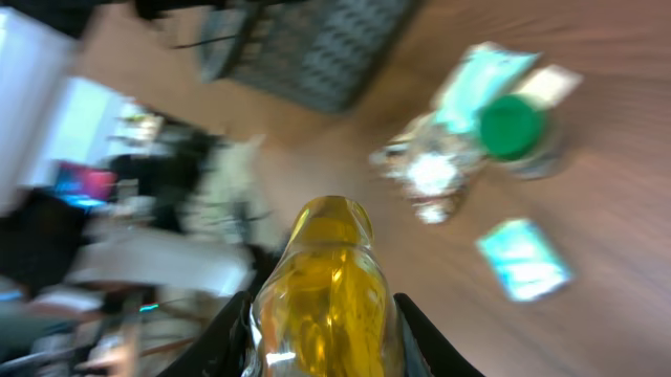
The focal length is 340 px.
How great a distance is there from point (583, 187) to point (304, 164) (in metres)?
0.527

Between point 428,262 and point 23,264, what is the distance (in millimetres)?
452

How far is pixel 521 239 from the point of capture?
1.125 ft

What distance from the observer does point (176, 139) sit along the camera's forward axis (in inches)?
151.58

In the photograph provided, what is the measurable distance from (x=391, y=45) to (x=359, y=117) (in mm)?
143

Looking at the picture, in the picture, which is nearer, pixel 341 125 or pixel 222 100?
pixel 341 125

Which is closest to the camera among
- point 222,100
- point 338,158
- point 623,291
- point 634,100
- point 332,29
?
point 623,291

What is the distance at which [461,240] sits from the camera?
423 mm

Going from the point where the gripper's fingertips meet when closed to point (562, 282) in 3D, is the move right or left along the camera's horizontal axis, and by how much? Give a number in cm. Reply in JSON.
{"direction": "right", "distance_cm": 21.3}

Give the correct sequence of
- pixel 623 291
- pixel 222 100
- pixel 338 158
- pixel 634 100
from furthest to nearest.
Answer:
pixel 222 100, pixel 338 158, pixel 634 100, pixel 623 291

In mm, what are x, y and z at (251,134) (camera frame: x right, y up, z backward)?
(-243, 157, -1016)

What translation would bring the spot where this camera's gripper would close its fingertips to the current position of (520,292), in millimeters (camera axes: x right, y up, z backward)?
(184, -69, -235)

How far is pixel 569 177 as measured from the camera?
1.151ft

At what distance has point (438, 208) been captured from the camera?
1.414ft

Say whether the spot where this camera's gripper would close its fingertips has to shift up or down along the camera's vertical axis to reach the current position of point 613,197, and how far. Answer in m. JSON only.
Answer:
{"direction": "up", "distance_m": 0.025}

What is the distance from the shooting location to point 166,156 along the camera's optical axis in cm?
385.8

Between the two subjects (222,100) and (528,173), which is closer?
(528,173)

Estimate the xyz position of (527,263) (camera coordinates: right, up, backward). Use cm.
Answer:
(19.2, -7.5, -33.2)

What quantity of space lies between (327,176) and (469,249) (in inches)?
13.13

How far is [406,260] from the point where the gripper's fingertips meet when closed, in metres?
0.402

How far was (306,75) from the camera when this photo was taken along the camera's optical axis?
0.579 meters

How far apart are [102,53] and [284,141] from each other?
1.470 feet

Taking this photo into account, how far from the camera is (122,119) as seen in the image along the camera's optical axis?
3.599 m

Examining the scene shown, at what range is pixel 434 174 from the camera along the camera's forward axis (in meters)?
0.440

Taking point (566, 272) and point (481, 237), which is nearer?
point (566, 272)

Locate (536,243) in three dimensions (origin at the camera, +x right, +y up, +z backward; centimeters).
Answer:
(20.1, -5.6, -33.3)

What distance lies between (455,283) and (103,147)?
4.179m
